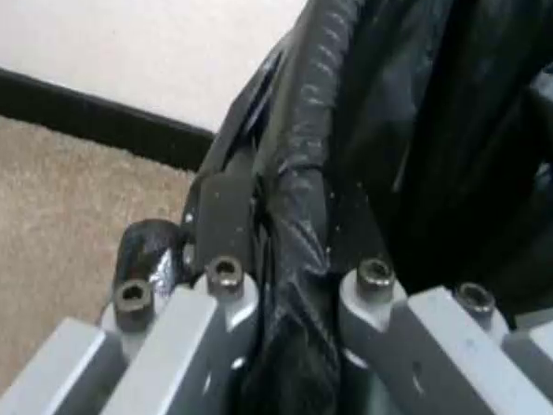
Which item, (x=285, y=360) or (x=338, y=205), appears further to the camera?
(x=338, y=205)

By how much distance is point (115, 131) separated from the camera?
59.1 centimetres

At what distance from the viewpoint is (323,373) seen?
9.8cm

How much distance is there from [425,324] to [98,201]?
1.720 ft

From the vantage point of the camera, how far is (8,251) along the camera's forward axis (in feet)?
1.55

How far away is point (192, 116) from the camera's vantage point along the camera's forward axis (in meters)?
0.60

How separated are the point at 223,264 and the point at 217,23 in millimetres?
473

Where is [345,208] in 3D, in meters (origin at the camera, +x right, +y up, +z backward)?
(0.018, 0.000, -0.123)

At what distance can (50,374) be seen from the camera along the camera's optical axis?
0.07 meters

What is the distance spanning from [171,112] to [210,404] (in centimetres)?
53.8

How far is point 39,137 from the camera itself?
56.5 cm

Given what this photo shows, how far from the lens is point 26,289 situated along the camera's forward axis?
1.495ft

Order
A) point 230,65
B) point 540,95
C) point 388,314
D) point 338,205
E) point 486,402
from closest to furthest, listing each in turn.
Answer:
point 486,402 < point 388,314 < point 338,205 < point 540,95 < point 230,65

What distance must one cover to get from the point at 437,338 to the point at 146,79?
545 mm

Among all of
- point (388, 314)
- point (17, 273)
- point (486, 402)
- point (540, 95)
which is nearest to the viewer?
point (486, 402)

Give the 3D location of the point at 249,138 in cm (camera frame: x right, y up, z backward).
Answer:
(-0.9, 1.7, -14.8)

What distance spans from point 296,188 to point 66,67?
0.53 metres

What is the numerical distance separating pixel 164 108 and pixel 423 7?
465 millimetres

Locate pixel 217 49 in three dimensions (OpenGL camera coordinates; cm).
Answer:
(-7.4, 14.7, -55.3)

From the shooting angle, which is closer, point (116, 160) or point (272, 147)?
point (272, 147)

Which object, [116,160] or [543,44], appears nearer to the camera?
[543,44]

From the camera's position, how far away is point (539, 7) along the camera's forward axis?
19.3 centimetres

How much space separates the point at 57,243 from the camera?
1.625 feet
